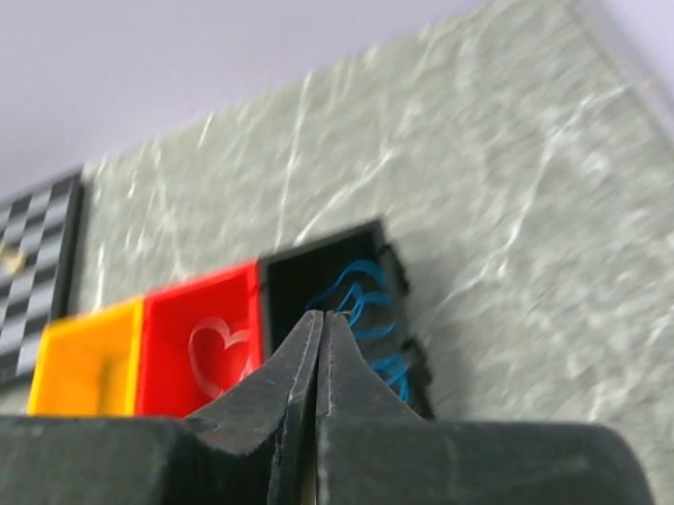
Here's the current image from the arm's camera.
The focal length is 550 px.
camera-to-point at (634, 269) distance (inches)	17.7
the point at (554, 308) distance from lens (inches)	18.0
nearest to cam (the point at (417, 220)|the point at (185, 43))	point at (417, 220)
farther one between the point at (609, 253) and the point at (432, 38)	point at (432, 38)
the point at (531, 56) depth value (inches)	24.2
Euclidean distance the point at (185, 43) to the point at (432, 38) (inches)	12.2
